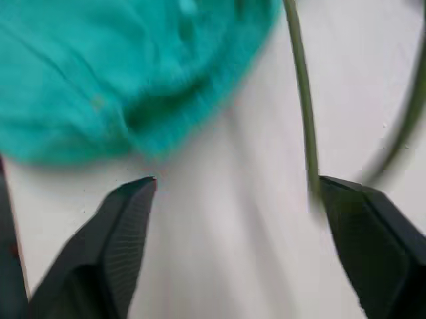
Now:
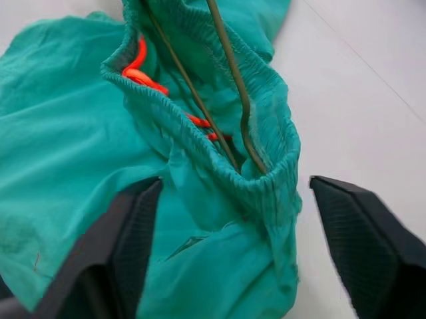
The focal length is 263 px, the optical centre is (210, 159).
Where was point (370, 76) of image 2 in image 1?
[388, 25]
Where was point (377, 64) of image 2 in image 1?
[398, 15]
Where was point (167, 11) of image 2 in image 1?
out of view
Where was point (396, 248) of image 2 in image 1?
on the gripper
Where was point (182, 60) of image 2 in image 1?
out of view
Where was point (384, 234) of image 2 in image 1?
on the gripper
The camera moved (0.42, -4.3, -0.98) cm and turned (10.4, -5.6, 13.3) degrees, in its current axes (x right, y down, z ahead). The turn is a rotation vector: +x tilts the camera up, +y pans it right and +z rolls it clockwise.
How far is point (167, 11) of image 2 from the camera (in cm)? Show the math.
Match in image 1: out of view, so can't triangulate
Depth by eye: about 18.3 cm
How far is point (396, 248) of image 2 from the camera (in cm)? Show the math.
Match in image 1: it moves with the camera, so can't triangulate
Depth by eye: about 6.1 cm
